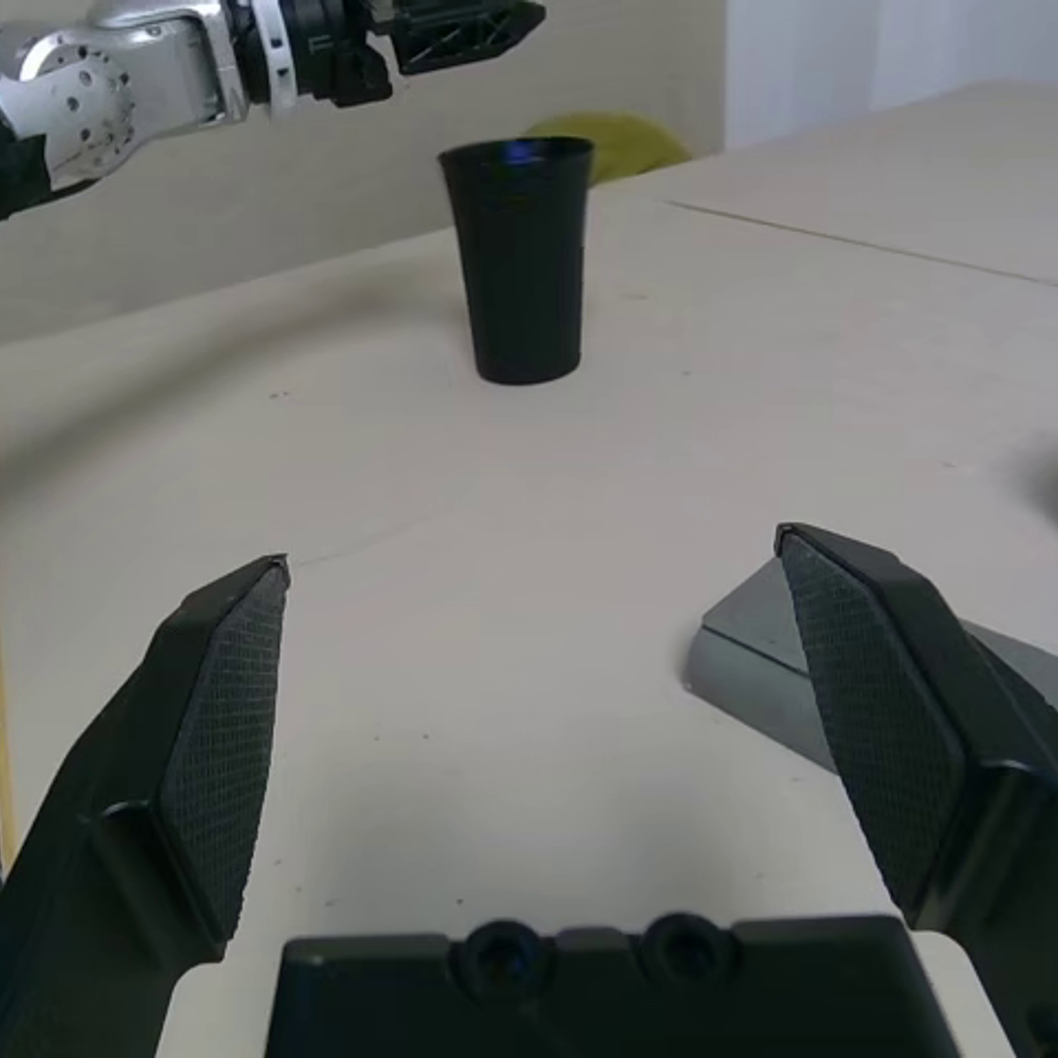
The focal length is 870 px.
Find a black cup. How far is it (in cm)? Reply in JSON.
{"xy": [516, 188], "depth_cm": 44.1}
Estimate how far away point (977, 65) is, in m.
1.148
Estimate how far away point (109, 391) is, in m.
0.580
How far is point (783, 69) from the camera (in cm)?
128.3
